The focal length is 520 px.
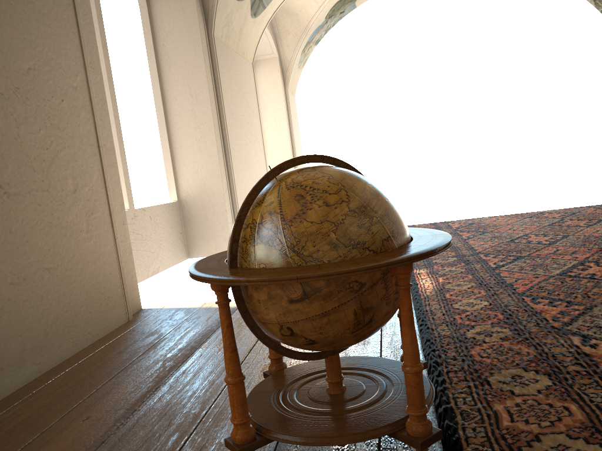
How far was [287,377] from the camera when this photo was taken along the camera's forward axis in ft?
9.57

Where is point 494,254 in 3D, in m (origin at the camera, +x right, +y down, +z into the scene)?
(2.47, 0.24, 6.65)

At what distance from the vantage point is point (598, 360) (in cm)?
311

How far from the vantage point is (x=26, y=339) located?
4152 mm

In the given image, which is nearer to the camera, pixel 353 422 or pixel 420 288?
pixel 353 422

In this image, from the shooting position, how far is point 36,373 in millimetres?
4228

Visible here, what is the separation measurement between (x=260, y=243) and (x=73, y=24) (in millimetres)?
4326

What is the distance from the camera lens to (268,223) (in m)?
2.24

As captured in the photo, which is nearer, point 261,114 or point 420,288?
point 420,288

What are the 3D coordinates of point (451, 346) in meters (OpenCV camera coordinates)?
(1.05, 0.78, 3.66)

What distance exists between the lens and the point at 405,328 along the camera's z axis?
7.07ft

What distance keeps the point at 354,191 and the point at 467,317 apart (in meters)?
2.39

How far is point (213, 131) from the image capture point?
974 centimetres

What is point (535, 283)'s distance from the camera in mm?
5014

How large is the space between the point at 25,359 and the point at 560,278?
484 centimetres

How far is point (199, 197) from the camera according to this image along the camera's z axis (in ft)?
32.7

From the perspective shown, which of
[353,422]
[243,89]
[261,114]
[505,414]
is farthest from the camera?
[261,114]

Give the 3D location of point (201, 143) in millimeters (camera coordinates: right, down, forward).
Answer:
(-1864, -1739, 9807)

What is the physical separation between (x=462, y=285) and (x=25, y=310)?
4.01m

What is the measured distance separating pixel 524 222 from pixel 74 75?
7.31 m

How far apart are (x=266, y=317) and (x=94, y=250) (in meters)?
3.51

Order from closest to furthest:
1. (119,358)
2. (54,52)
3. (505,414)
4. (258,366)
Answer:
(505,414) < (258,366) < (119,358) < (54,52)

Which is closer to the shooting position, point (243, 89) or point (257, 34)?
point (243, 89)
